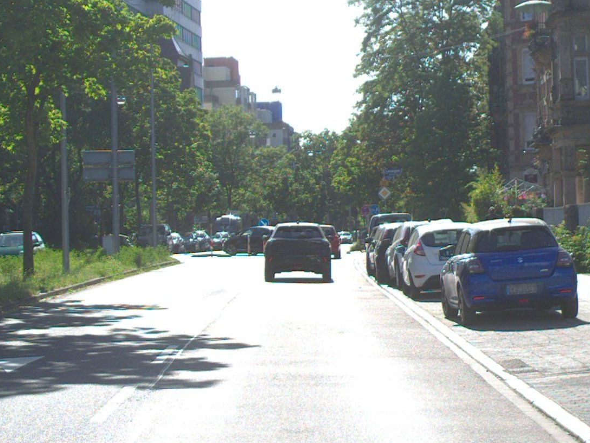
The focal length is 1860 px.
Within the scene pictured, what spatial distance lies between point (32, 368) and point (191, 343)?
4152mm

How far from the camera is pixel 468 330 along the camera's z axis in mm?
25975

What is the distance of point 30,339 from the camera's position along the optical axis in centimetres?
2383

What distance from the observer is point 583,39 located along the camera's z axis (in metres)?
61.9

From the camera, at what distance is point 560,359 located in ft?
66.0

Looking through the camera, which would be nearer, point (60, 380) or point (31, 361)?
point (60, 380)

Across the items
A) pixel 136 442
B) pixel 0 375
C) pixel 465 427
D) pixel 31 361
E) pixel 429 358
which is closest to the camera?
pixel 136 442

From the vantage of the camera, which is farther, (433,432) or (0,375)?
(0,375)

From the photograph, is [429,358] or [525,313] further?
[525,313]

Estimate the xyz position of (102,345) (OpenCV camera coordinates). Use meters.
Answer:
(-2.38, 1.51, 22.91)

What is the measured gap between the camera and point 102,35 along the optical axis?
36.9 m

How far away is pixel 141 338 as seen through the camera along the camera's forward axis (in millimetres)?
24215

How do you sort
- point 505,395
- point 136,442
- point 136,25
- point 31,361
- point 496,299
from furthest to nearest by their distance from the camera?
point 136,25 → point 496,299 → point 31,361 → point 505,395 → point 136,442

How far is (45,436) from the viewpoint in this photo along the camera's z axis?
42.6ft

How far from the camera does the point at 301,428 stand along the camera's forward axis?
1391cm

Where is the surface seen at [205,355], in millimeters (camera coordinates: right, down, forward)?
(-1014, 1509, 21145)

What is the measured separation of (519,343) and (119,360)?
5789 millimetres

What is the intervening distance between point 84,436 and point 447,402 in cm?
404

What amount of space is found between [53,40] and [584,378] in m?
22.0

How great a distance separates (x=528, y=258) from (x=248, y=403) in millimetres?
11949

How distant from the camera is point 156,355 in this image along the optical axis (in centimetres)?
2099

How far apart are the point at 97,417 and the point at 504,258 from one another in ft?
44.2

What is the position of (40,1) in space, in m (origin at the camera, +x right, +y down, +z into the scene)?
(-4.62, -3.95, 33.87)
